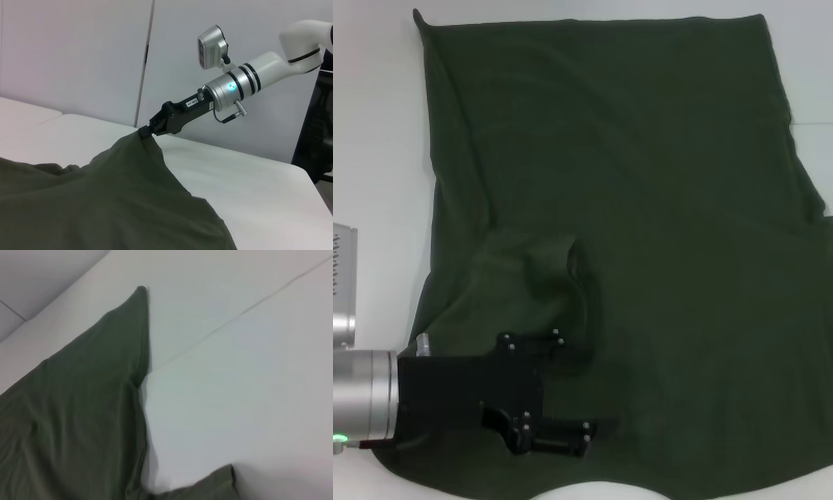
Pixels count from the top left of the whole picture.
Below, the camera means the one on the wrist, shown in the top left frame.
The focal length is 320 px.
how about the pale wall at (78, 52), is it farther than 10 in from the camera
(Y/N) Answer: Y.
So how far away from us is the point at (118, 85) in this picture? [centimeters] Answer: Approximately 79.6 cm.
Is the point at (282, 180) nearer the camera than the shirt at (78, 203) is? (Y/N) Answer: N.
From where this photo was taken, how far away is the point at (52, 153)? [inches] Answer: Approximately 22.3 in.
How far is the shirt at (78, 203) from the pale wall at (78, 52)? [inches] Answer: Approximately 19.5 in.
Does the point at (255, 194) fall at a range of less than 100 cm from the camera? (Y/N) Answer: Y.
